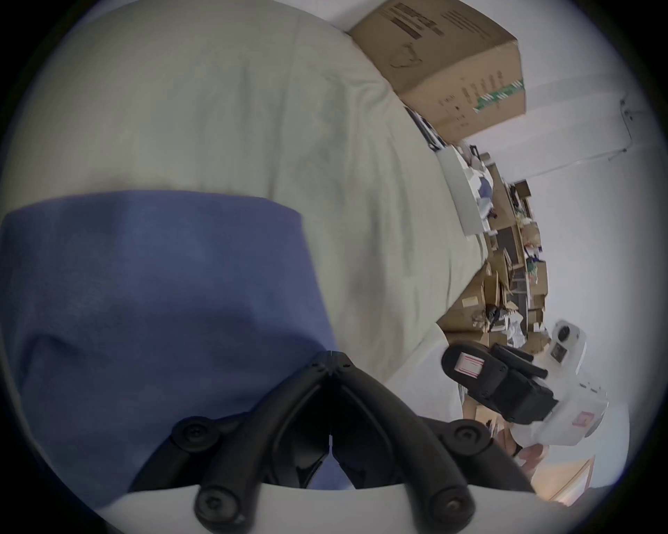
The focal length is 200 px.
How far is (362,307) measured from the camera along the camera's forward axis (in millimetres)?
177

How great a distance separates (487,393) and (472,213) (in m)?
0.51

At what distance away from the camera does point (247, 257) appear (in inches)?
4.43

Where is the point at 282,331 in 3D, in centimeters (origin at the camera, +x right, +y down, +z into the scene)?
(-3.3, 4.1, 11.9)

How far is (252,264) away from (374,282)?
0.12 m

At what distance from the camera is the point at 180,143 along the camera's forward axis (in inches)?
3.73

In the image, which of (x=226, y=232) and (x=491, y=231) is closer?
(x=226, y=232)

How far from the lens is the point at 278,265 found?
0.13 meters

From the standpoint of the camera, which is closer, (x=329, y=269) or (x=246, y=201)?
(x=246, y=201)

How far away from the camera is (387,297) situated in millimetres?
202

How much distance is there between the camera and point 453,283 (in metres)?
0.34

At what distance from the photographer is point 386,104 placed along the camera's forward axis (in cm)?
34.0

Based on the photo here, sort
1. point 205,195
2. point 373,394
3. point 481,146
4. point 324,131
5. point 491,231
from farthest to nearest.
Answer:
point 481,146, point 491,231, point 324,131, point 205,195, point 373,394

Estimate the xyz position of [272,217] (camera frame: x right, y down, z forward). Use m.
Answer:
(-0.042, -0.035, 0.129)

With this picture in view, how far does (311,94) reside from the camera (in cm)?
18.7

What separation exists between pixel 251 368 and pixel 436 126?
97.4cm

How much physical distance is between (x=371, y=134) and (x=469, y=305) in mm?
1148

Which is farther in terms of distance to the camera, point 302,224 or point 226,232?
point 302,224

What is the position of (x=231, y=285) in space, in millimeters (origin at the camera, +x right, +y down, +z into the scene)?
(-59, 10, 104)

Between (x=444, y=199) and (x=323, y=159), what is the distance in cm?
36.7

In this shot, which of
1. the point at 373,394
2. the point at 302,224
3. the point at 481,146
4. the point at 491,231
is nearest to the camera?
the point at 373,394

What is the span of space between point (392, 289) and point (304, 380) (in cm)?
15.6

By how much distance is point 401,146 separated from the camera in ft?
1.04
